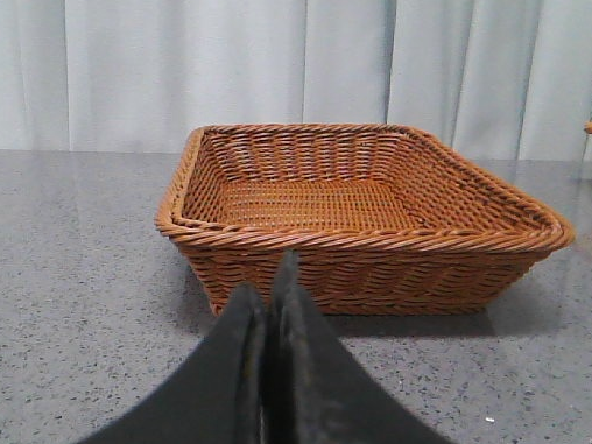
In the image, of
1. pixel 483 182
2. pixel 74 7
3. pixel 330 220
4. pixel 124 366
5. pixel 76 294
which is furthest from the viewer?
pixel 74 7

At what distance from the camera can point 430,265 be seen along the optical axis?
31.9 centimetres

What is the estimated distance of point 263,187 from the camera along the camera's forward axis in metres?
0.59

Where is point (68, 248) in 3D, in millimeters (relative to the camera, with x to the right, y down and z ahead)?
(-179, 21, 446)

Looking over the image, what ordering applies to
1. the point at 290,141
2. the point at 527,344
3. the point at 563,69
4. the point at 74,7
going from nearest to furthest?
1. the point at 527,344
2. the point at 290,141
3. the point at 74,7
4. the point at 563,69

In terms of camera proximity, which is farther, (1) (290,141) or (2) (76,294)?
(1) (290,141)

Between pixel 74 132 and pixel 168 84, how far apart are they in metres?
0.14

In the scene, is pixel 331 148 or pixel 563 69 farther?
pixel 563 69

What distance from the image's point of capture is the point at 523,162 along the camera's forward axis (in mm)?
793

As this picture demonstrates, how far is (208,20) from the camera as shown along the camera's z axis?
28.73 inches

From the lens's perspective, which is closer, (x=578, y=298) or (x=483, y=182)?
(x=578, y=298)

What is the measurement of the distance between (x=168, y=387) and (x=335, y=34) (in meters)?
0.71

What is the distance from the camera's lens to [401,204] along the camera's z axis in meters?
0.54

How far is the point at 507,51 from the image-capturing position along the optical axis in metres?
0.77

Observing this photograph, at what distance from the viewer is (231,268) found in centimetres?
31.4

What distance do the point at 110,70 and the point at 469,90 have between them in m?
0.48

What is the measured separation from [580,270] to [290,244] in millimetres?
262

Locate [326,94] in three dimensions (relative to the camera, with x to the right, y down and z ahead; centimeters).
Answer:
(4.2, -17.1, 76.5)

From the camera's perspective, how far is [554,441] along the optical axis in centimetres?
26.2

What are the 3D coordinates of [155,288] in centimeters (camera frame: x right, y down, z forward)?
(-9.5, 4.5, 38.5)

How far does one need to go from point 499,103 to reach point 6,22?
0.66 m

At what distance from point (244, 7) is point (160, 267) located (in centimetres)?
43.7

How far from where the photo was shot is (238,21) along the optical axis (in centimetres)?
73.1
